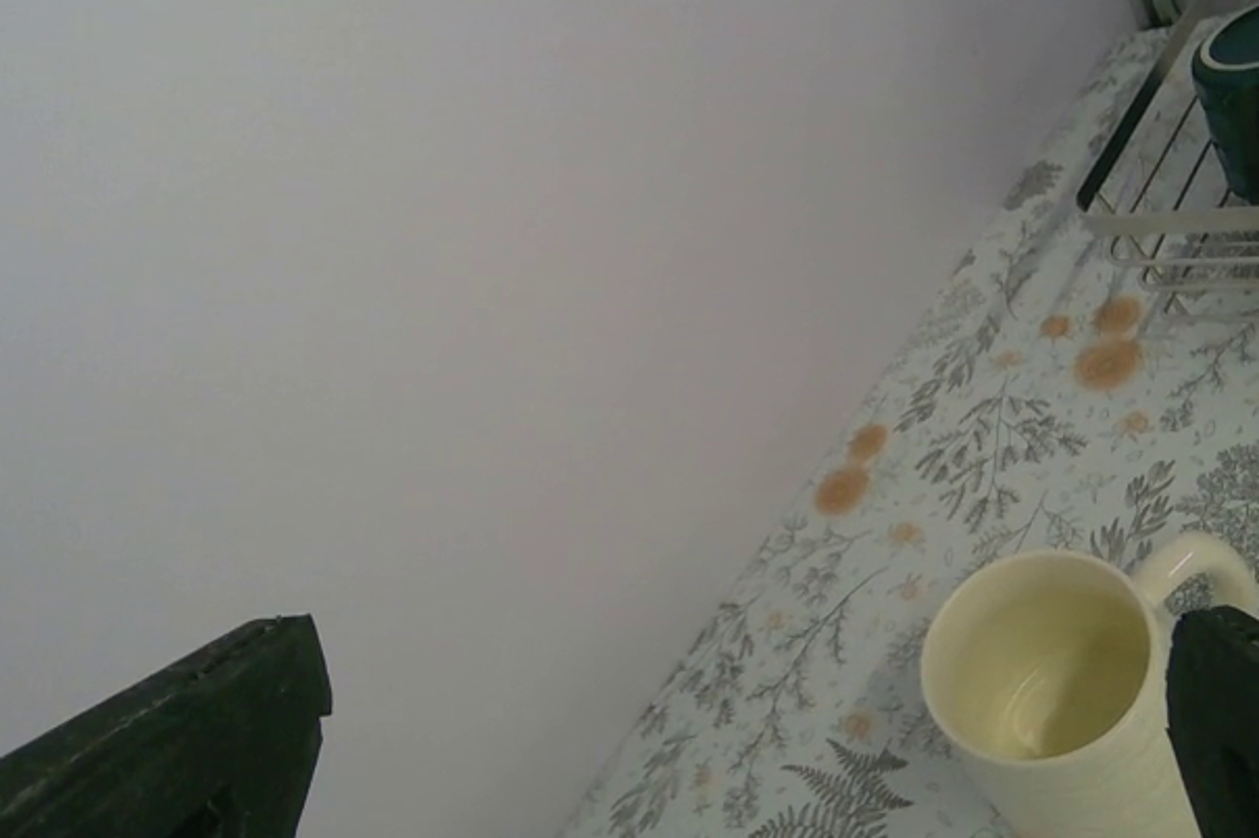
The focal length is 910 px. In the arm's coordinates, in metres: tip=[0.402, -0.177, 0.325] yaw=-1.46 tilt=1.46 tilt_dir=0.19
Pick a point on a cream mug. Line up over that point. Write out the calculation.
Cream mug: at (1047, 643)
Going straight down, the gripper lands: below the image
Offset right in the image ~ -0.024 m
Offset up in the image ~ 0.194 m
Image right, in the arm's axes = (cos(yaw), sin(yaw)) = (cos(-1.46), sin(-1.46)) = (0.111, -0.994)
Image up, in the arm's axes = (-sin(yaw), cos(yaw)) = (0.994, 0.111)
Move = offset right * image right + offset up * image up = -0.024 * (0.111, -0.994) + 0.194 * (0.994, 0.111) = (0.190, 0.045) m
New position = tip + move = (0.402, -0.177) + (0.190, 0.045) = (0.592, -0.132) m
Length of the move = sqrt(0.190**2 + 0.045**2) = 0.195 m
Lined up before moving (within 0.02 m)? 0.195 >= 0.02, so no
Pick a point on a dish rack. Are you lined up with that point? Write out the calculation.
Dish rack: at (1157, 222)
Going straight down, the gripper lands: below the image
Offset right in the image ~ 0.109 m
Offset up in the image ~ 0.344 m
Image right, in the arm's axes = (cos(yaw), sin(yaw)) = (cos(-1.46), sin(-1.46)) = (0.111, -0.994)
Image up, in the arm's axes = (-sin(yaw), cos(yaw)) = (0.994, 0.111)
Move = offset right * image right + offset up * image up = 0.109 * (0.111, -0.994) + 0.344 * (0.994, 0.111) = (0.354, -0.070) m
New position = tip + move = (0.402, -0.177) + (0.354, -0.070) = (0.756, -0.247) m
Length of the move = sqrt(0.354**2 + (-0.070)**2) = 0.361 m
Lined up (within 0.02 m)? 0.361 >= 0.02, so no
